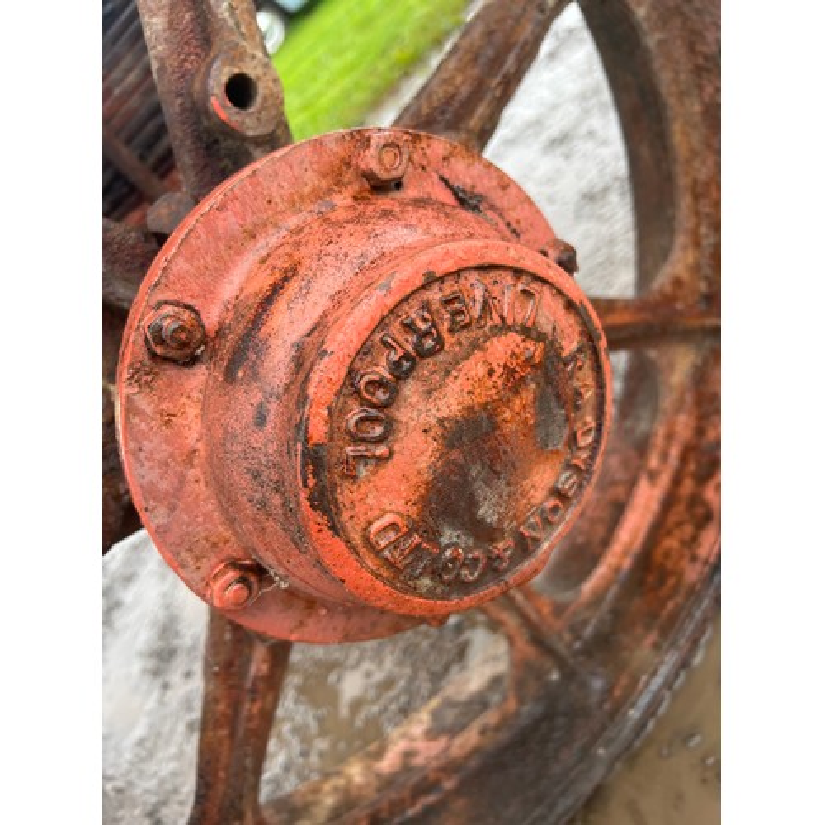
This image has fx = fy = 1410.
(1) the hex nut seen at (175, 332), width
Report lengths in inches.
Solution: 1.0 inches
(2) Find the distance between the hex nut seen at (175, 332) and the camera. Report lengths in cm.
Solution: 60.8 centimetres
